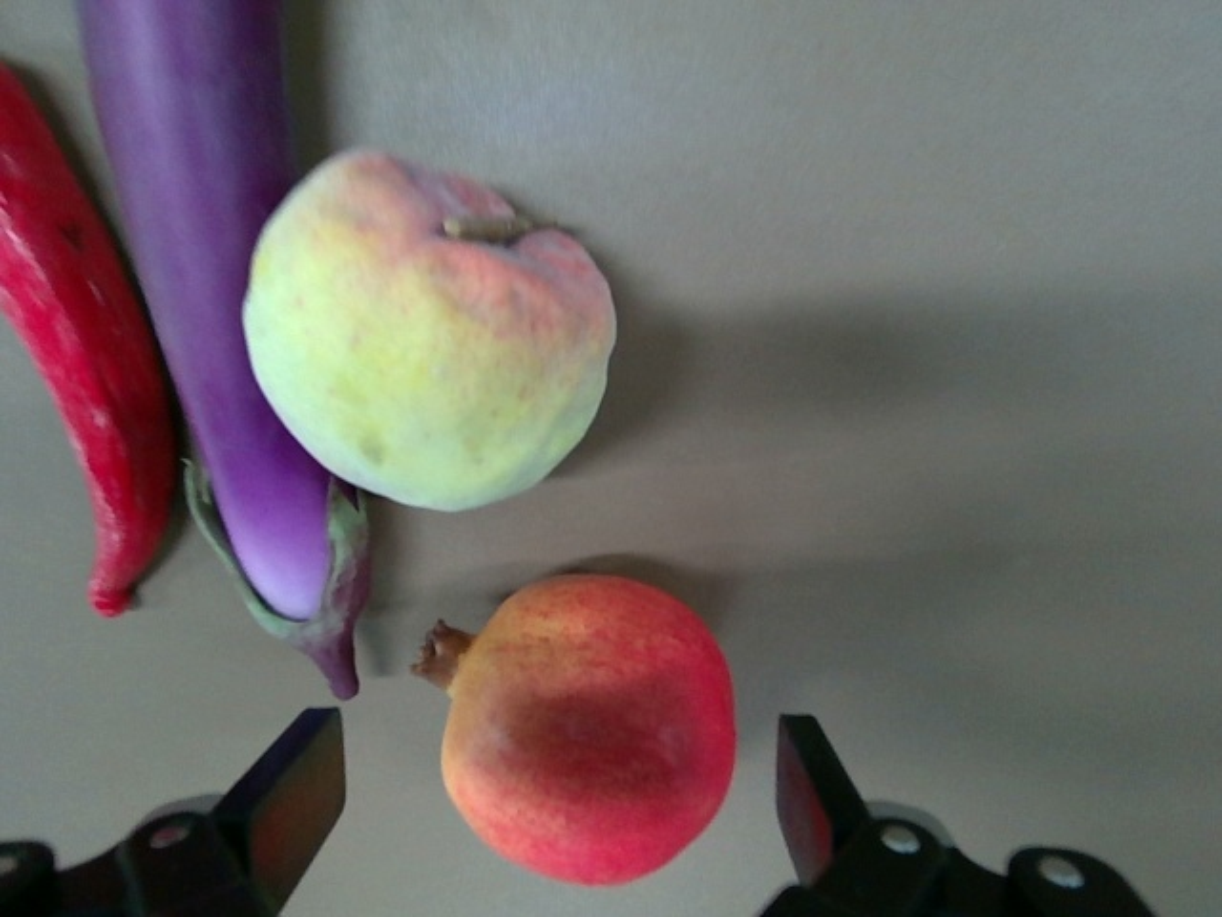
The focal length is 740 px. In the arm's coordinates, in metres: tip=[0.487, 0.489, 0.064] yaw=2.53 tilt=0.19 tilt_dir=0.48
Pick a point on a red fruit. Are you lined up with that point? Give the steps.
Red fruit: pixel (589, 726)
Spot straight below the gripper: (567, 730)
Error right in the picture ≈ 0.005 m
Error up in the picture ≈ 0.001 m
Picture right, in the arm's axes = (cos(yaw), sin(yaw)) = (cos(2.53), sin(2.53)) = (-0.819, 0.574)
Picture up, in the arm's axes = (-sin(yaw), cos(yaw)) = (-0.574, -0.819)
Move = error right · picture right + error up · picture up = 0.005 · (-0.819, 0.574) + 0.001 · (-0.574, -0.819) = (-0.005, 0.002) m
Goal = tip + move = (0.487, 0.489) + (-0.005, 0.002) = (0.482, 0.491) m
Length of the move = √((-0.005)² + 0.002²) = 0.005 m
Lined up (within 0.02 m)? 0.005 < 0.02, so yes
